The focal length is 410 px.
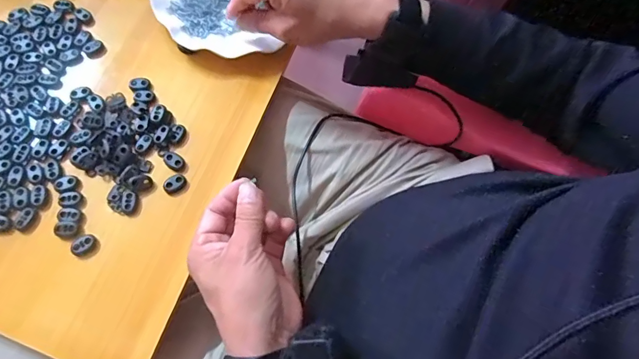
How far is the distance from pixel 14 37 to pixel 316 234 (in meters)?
0.382

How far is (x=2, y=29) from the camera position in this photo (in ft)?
1.322

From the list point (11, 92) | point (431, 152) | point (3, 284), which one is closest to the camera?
point (3, 284)

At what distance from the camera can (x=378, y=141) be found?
18.71 inches

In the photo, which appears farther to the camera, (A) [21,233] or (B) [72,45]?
(B) [72,45]

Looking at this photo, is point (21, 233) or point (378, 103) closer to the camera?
point (21, 233)

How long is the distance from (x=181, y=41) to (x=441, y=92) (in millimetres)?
277

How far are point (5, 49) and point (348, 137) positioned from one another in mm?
377

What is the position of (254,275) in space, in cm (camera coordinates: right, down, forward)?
(-4.6, 6.7, 29.1)

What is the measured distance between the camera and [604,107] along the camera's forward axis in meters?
0.397

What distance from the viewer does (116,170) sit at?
0.372 meters

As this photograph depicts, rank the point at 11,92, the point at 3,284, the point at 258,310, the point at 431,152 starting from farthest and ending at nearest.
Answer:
the point at 431,152 > the point at 11,92 > the point at 3,284 > the point at 258,310

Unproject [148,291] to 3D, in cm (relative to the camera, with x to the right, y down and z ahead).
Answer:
(-15.8, 10.3, 37.2)

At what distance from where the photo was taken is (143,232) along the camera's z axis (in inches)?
15.23

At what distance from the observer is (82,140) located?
37.7 cm

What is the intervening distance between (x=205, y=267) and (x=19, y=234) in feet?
0.609

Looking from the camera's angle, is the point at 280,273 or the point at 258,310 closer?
the point at 258,310

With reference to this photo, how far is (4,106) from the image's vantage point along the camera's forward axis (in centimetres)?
37.7

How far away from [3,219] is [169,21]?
0.249 m

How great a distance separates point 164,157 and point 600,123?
16.00 inches

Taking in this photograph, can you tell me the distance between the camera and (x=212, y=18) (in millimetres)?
439

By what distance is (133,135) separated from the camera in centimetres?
38.7

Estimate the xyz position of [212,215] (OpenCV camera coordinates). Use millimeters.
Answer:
(-89, 30, 335)
